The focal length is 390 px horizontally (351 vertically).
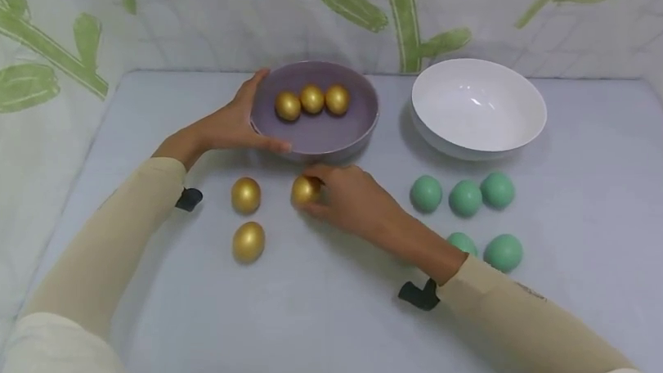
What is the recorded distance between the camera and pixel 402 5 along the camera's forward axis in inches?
21.81

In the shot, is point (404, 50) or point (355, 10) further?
point (404, 50)

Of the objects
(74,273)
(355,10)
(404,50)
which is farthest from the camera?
(404,50)

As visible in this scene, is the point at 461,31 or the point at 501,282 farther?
the point at 461,31

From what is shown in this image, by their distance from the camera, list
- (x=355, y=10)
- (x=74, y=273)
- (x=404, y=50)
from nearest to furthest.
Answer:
1. (x=74, y=273)
2. (x=355, y=10)
3. (x=404, y=50)

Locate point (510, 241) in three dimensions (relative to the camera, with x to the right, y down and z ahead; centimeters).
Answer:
(24.1, 8.2, 53.8)

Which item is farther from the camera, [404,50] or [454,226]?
[404,50]

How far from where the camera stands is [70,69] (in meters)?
0.555

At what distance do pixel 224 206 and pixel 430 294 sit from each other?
0.310 m

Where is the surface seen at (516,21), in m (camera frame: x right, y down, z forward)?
(0.289, -0.286, 0.580)

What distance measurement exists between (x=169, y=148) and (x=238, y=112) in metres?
0.112

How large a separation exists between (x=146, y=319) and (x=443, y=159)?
48.8 cm

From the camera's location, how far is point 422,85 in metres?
0.596

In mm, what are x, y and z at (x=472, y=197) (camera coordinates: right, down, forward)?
(203, 17, 567)

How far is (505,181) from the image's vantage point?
582mm

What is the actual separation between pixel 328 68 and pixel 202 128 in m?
0.239

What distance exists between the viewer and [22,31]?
45.9 centimetres

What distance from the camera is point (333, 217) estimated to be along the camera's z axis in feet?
1.619

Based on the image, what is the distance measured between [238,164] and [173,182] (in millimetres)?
151

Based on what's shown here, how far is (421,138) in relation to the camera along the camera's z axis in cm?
63.5

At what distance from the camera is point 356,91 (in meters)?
0.639

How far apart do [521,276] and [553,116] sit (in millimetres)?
316

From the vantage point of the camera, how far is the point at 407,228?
448 mm
